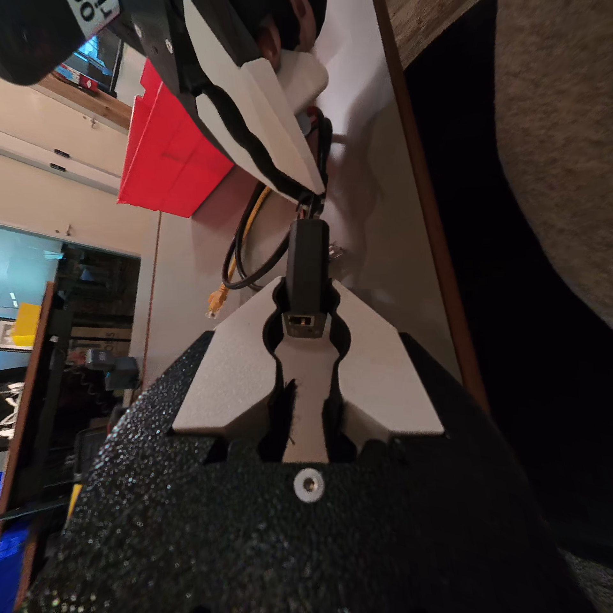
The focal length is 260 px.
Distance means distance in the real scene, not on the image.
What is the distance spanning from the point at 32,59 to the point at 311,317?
0.193m

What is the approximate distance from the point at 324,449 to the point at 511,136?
211mm

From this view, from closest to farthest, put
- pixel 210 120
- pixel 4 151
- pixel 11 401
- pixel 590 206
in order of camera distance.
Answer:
1. pixel 590 206
2. pixel 210 120
3. pixel 11 401
4. pixel 4 151

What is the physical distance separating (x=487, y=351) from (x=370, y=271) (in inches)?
3.25

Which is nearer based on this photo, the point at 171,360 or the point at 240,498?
the point at 240,498

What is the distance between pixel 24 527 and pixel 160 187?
6.478 ft

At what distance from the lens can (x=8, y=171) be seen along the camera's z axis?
10.214 ft

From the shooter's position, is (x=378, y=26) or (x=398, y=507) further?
(x=378, y=26)

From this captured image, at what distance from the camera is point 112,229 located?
372.8 cm

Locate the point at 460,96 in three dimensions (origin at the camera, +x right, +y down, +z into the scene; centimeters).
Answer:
(10.1, -13.8, 16.9)

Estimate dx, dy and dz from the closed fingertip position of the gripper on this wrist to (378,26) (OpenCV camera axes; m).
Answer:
(0.052, -0.191, 0.037)

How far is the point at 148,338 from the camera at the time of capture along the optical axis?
0.547m

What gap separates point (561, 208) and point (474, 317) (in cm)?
6.5

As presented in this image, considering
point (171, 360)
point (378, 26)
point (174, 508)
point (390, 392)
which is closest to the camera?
point (174, 508)

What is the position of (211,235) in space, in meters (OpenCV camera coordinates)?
(-0.139, -0.104, 0.375)

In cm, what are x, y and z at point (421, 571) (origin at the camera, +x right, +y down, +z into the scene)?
(1.8, 4.1, 4.0)

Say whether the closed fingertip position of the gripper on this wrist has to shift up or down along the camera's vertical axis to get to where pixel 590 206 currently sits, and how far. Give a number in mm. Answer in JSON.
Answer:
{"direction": "up", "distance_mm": 29}

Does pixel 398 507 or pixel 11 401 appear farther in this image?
pixel 11 401

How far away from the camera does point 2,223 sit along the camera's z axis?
9.548 ft

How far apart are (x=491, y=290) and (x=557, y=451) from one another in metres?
0.092

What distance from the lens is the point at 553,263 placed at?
0.132m

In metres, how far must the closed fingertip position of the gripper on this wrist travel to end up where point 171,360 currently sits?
0.360

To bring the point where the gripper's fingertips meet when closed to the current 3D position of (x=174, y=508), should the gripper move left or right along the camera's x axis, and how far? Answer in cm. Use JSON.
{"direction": "left", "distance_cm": 2.4}

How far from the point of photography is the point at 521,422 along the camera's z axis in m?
0.145

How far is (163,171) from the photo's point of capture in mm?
340

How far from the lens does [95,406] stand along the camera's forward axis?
1465mm

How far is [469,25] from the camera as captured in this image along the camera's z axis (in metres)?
0.185
